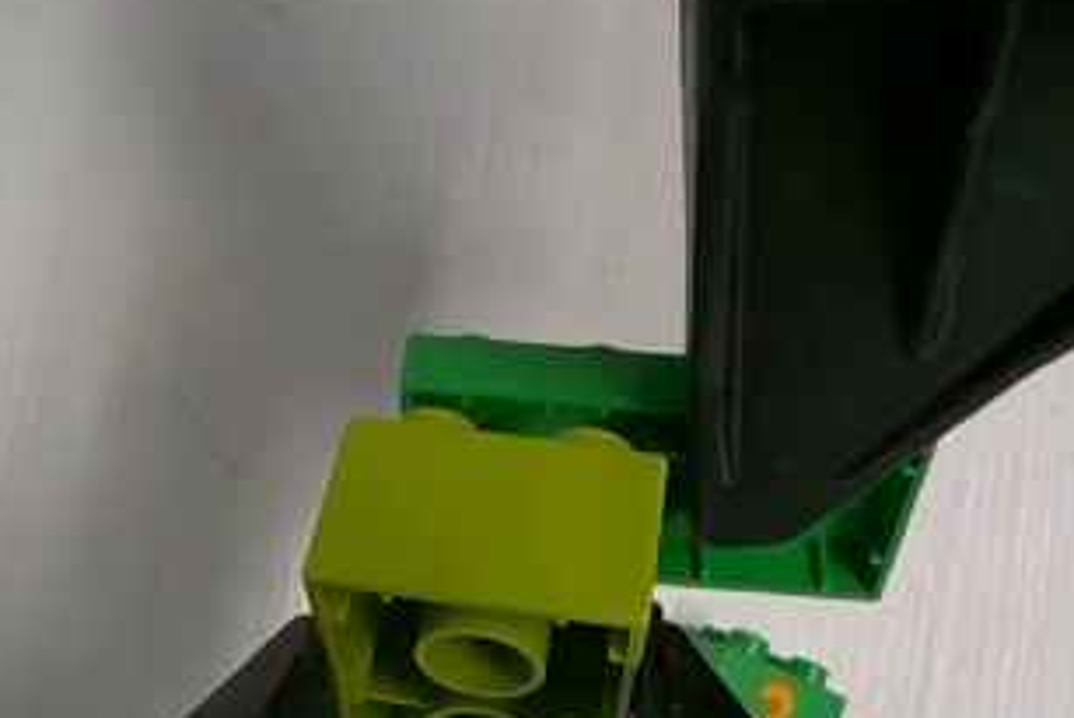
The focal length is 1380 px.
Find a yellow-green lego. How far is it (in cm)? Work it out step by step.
Location: (481, 565)
Opposite edges: (316, 614), (638, 660)
Span in the image = √((638 - 316)² + (660 - 614)²) = 325 px
Actual span ≈ 3.0 cm
Distance from the camera = focal length · actual span / span in the image = 1380 · 3.0 / 325 = 12.7 cm
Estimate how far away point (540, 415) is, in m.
0.160
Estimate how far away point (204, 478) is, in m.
0.293
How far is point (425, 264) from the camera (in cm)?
30.8
